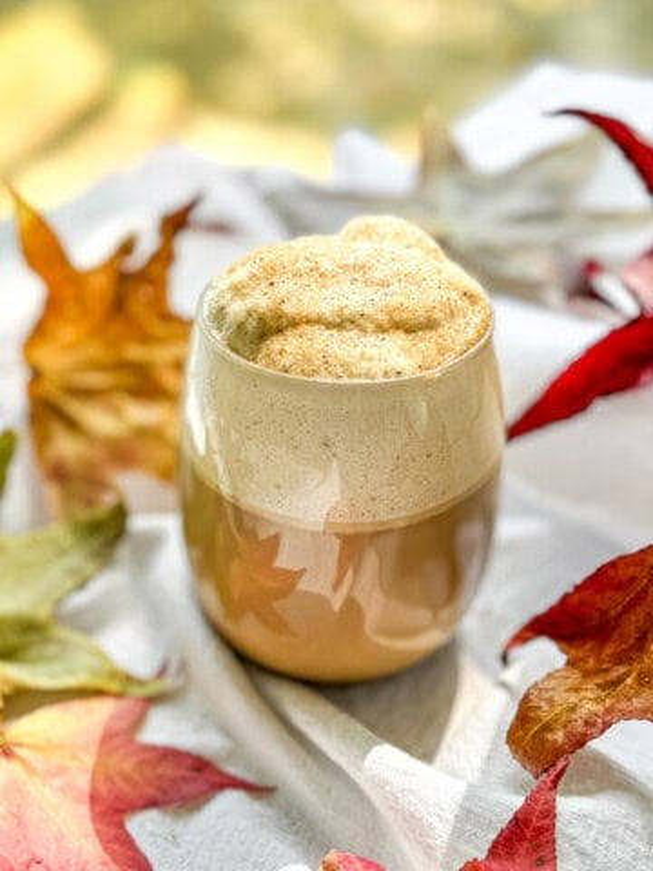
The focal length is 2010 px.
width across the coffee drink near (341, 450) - 8.1 cm
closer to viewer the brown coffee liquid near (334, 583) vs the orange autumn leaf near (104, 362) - the brown coffee liquid
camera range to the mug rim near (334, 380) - 50.0 cm
